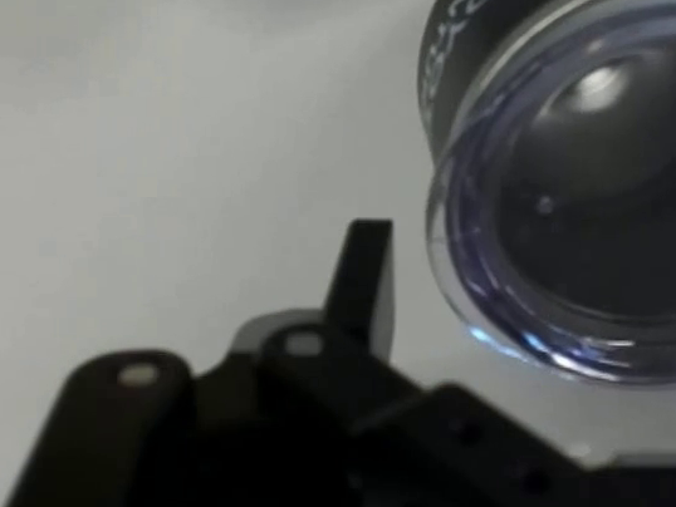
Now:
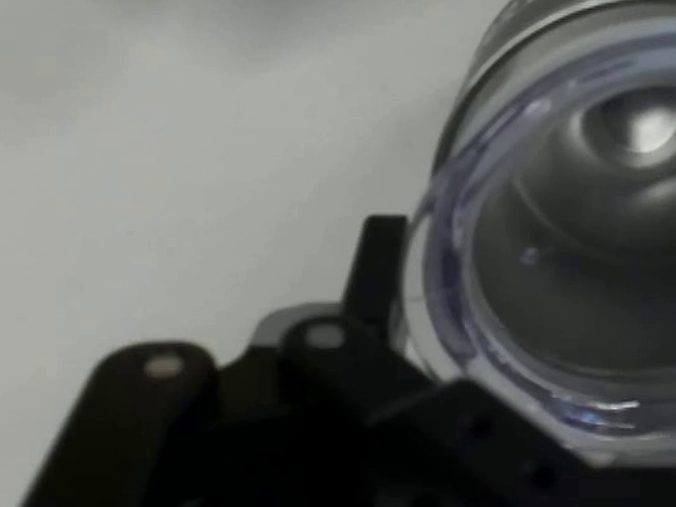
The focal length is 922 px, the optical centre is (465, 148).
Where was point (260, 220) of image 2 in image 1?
[284, 187]
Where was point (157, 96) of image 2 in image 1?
[176, 59]
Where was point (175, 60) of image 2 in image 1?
[195, 22]
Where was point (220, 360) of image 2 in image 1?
on the gripper
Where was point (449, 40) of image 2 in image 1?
hidden
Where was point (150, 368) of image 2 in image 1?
on the gripper
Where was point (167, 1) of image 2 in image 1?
out of view
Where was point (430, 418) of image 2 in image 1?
on the gripper
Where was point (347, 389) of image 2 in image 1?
on the gripper
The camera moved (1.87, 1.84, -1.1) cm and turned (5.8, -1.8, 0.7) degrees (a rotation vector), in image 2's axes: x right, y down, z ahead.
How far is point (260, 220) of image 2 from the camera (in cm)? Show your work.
Match in image 1: (284, 187)
Lens distortion: small
With the camera's turn undone = (284, 187) rotated by (-5.8, 1.8, -0.7) degrees = (313, 283)
Parallax in y = 283 − 220 = 63 px
Pixels from centre = 283 − 148 = 135 px
Depth = (focal length × move down − pixels from centre × move ahead) / parallax = (922 × 1.84 − 135 × (-1.1)) / 63 = (1696.48 − (-148.5)) / 63 = 1844.98 / 63 = 29.3 cm
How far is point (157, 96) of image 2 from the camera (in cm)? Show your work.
Match in image 1: (176, 59)
Lens distortion: small
With the camera's turn undone = (176, 59) rotated by (-5.8, 1.8, -0.7) degrees = (208, 156)
Parallax in y = 156 − 96 = 60 px
Pixels from centre = 156 − 148 = 8 px
Depth = (focal length × move down − pixels from centre × move ahead) / parallax = (922 × 1.84 − 8 × (-1.1)) / 60 = (1696.48 − (-8.8)) / 60 = 1705.28 / 60 = 28.4 cm
